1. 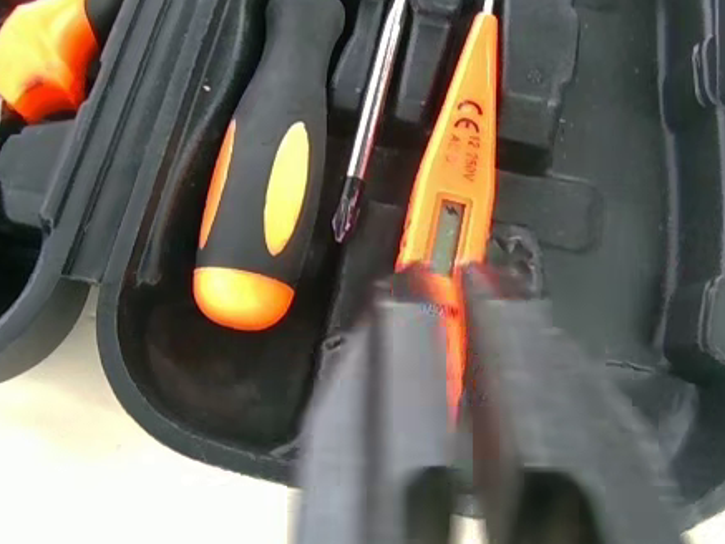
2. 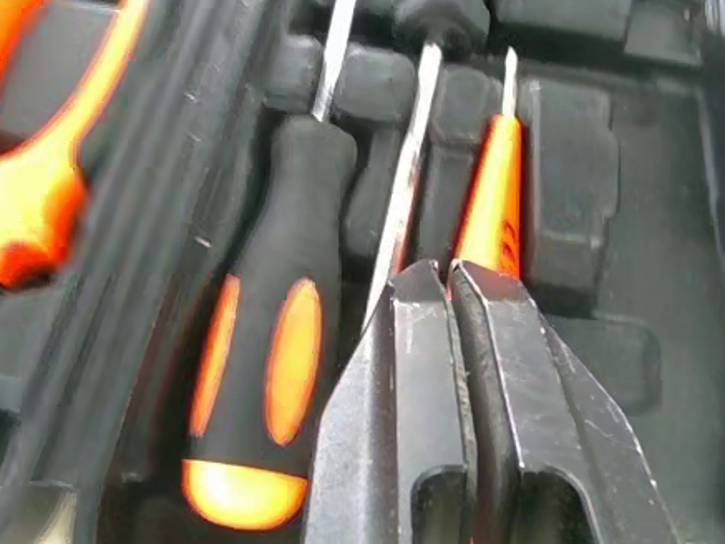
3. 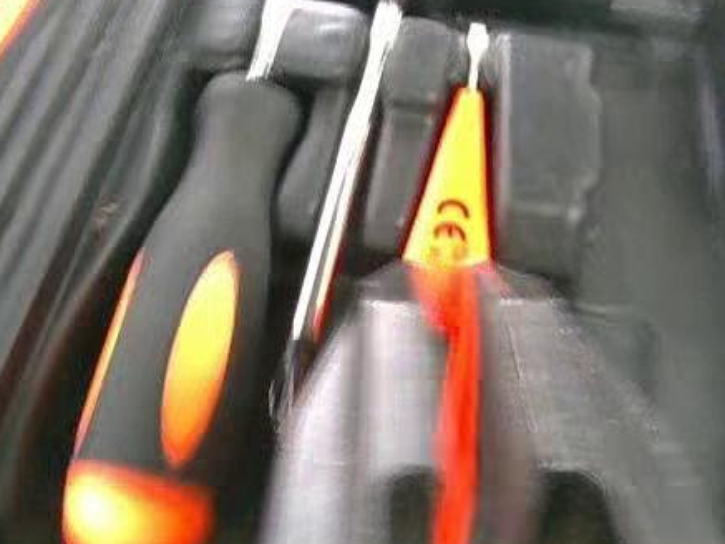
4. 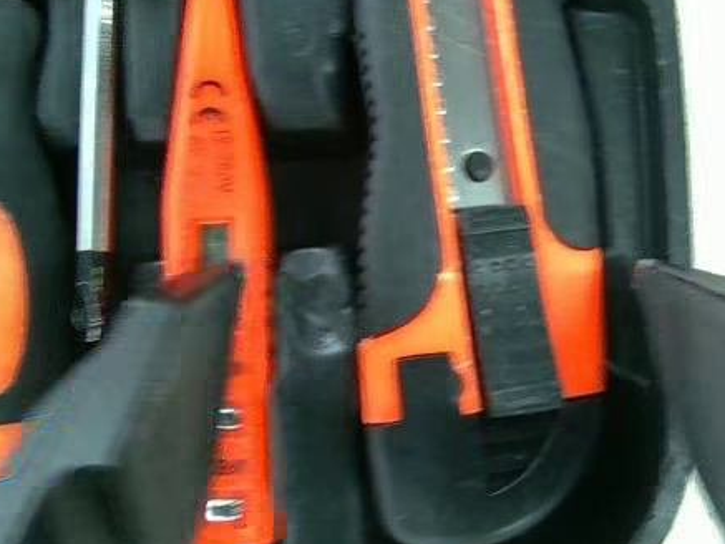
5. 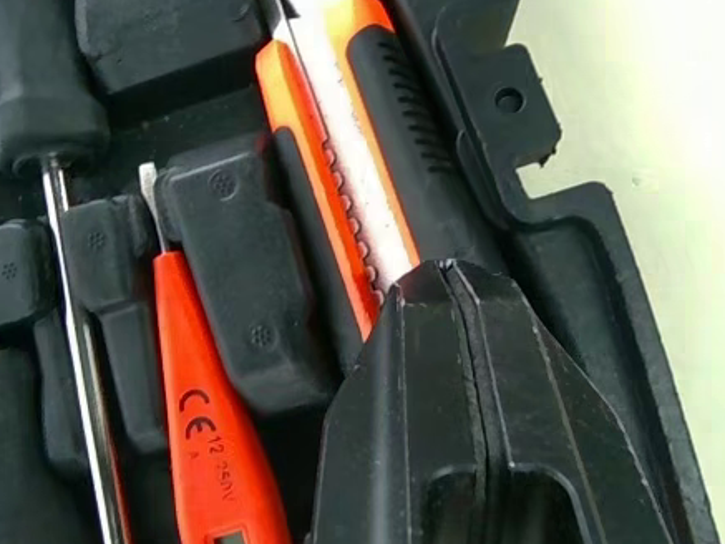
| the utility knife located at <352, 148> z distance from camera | 11.9 cm. |
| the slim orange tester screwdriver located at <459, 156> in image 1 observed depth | 14.1 cm. |
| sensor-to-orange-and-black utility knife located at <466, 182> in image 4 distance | 10.3 cm. |
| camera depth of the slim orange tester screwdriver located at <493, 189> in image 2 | 13.9 cm. |
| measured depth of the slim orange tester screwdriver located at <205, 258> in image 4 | 11.1 cm. |
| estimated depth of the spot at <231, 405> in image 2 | 11.9 cm. |
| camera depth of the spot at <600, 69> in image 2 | 17.1 cm. |
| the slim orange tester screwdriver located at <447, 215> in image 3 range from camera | 11.6 cm. |
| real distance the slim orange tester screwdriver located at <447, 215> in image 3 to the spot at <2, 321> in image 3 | 7.3 cm. |
